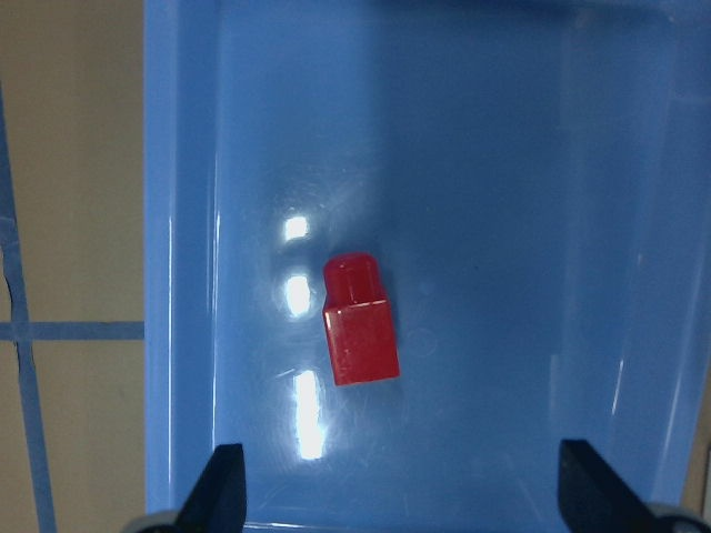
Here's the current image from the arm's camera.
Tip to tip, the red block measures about 6 centimeters.
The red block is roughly 3 centimeters across.
